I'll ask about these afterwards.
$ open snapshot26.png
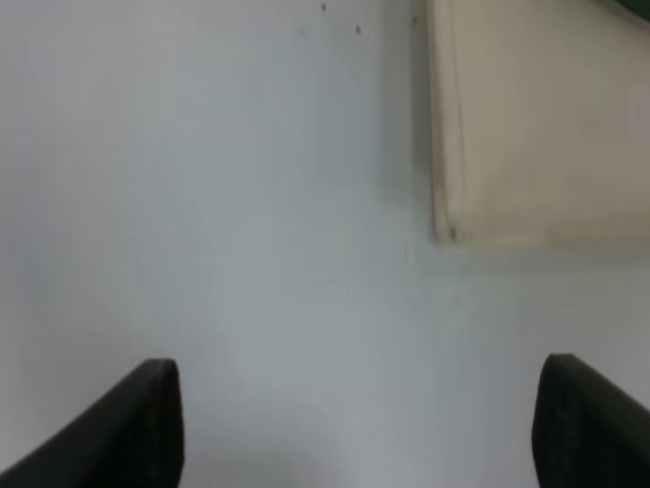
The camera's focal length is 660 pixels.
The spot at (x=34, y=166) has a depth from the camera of 14.7 inches.
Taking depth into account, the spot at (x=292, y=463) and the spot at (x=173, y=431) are 10.3 inches apart.
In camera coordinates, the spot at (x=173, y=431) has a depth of 4.6 inches.
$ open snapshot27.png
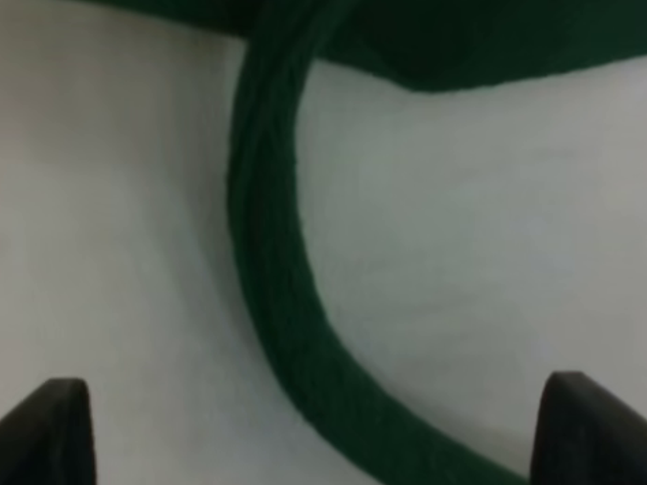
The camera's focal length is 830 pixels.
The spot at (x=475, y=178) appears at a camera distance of 7.6 inches.
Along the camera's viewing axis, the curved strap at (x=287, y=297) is 7.4 inches out.
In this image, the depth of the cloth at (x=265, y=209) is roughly 7.2 inches.
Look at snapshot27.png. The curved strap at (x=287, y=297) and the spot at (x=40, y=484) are 3.7 inches apart.
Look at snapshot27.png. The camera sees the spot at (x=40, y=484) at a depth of 3.9 inches.
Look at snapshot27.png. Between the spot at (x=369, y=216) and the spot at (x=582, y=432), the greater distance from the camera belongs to the spot at (x=369, y=216).
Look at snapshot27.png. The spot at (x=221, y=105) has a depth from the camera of 7.2 inches.
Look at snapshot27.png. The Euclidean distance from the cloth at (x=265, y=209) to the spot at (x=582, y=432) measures 3.6 inches.
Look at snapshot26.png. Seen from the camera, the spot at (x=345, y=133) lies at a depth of 14.6 inches.
